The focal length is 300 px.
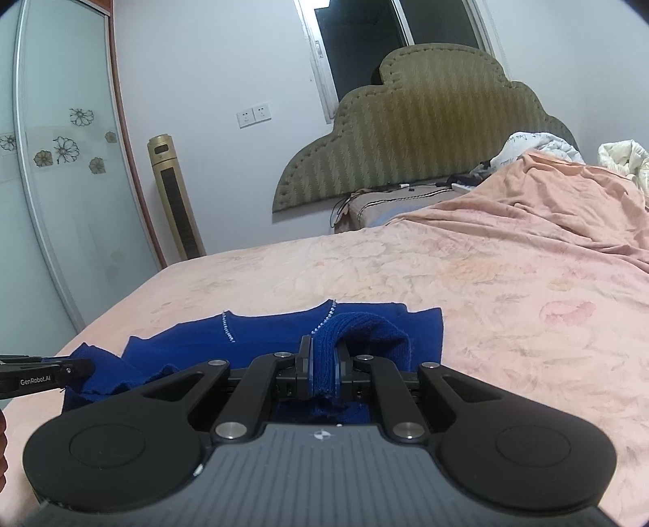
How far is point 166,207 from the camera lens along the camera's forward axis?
129.9cm

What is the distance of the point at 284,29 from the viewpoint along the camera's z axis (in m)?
1.247

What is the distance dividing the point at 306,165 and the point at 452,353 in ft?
4.439

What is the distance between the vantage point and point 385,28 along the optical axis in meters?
1.307

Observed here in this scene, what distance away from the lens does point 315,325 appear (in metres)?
0.407

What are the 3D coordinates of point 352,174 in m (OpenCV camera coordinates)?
(0.158, -0.497, 1.500)

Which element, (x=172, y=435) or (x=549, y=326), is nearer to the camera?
(x=172, y=435)

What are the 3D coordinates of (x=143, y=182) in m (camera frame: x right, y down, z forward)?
(-1.039, -0.516, 1.485)

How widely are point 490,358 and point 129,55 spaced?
214.4cm

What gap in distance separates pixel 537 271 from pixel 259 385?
18.15 inches

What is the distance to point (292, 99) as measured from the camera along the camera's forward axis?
1.393 metres

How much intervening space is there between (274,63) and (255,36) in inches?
8.53

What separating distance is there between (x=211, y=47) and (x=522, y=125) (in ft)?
6.148

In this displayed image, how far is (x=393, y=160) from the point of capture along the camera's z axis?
1478 millimetres

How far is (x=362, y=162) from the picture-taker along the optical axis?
4.849 ft

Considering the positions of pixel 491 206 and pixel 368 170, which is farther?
pixel 368 170

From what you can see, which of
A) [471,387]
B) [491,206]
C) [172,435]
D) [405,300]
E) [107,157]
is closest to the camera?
[172,435]

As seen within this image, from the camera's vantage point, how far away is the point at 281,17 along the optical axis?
1216mm

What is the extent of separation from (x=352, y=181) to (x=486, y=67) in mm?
1122

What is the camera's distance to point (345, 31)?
1315 millimetres

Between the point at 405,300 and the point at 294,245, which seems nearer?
the point at 405,300

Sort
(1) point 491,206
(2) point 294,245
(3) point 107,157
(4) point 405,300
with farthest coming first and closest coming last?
(3) point 107,157, (2) point 294,245, (1) point 491,206, (4) point 405,300

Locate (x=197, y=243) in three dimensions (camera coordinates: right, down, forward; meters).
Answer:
(-0.608, -0.136, 1.385)
